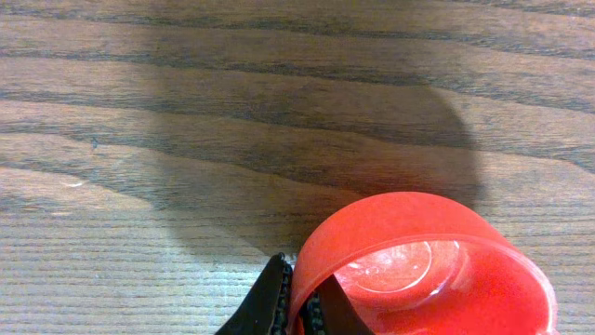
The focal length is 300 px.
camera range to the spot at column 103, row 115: 3.5 inches
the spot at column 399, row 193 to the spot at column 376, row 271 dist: 1.1 inches
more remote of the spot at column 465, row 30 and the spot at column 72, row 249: the spot at column 72, row 249
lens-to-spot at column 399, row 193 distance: 3.5 inches
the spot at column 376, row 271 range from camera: 3.9 inches
